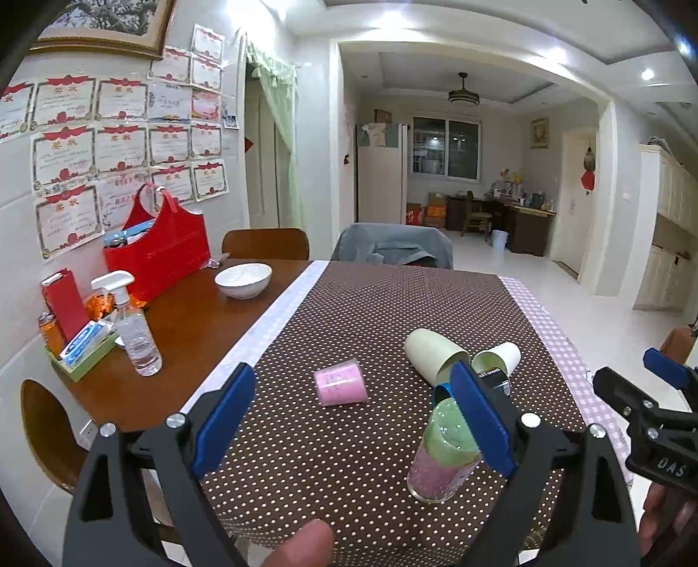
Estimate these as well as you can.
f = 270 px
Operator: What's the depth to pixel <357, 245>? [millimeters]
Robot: That's 1167 millimeters.
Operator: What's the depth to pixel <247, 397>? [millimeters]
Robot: That's 104 millimeters.
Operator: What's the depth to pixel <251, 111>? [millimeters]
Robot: That's 1969 millimeters.
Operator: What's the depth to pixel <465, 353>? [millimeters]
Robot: That's 398 millimeters.
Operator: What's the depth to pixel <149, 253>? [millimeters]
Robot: That's 678 millimeters.
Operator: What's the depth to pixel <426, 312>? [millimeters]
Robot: That's 645 millimeters.
